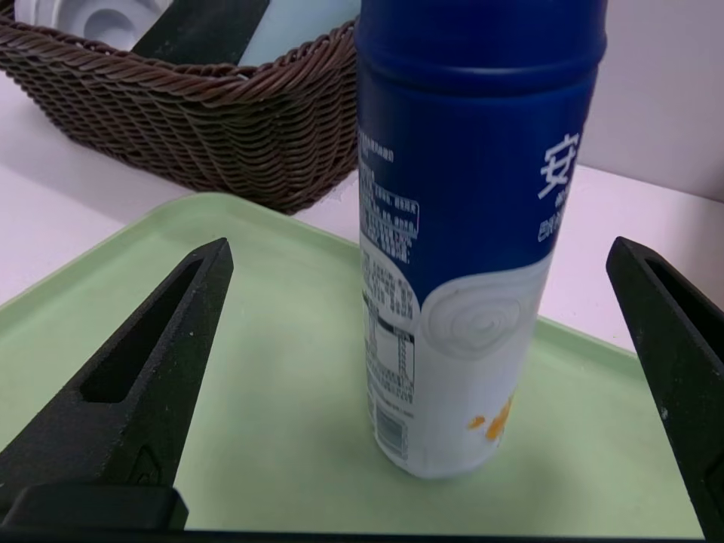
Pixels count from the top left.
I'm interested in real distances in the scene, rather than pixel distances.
(1) Between the spot at pixel 458,150 and the spot at pixel 463,327, what's the distance? Use a full sentence.
Solution: The distance separating the spot at pixel 458,150 and the spot at pixel 463,327 is roughly 1.8 inches.
(2) What depth would a depth sensor at the camera report for the spot at pixel 514,510? Use a full sentence.
Solution: The spot at pixel 514,510 is at a depth of 6.6 inches.
(3) The spot at pixel 458,150 or the spot at pixel 463,327: which one is farther away from the camera? Use a full sentence.
Solution: Of the two, the spot at pixel 458,150 and the spot at pixel 463,327, the farther is the spot at pixel 463,327.
(4) What's the distance to the spot at pixel 659,204 from the camera position? Use a full sentence.
Solution: The camera is separated from the spot at pixel 659,204 by 11.8 inches.
